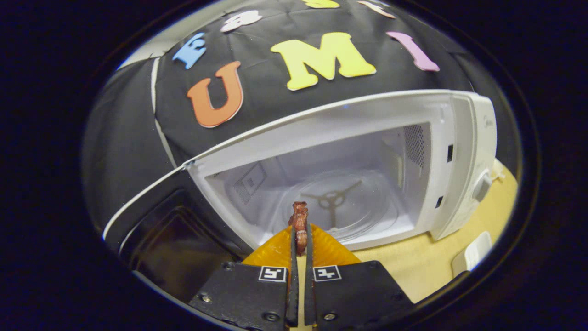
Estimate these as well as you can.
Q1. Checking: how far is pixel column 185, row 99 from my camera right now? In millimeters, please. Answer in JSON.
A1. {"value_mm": 456}

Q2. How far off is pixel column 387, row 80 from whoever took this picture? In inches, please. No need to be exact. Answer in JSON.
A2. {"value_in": 14}

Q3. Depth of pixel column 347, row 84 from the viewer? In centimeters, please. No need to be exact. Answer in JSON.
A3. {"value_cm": 40}

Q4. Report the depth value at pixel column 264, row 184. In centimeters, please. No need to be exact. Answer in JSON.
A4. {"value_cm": 37}

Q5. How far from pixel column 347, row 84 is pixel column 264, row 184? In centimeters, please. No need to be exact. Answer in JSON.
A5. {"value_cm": 45}

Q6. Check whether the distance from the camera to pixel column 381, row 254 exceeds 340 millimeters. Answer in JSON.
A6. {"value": false}

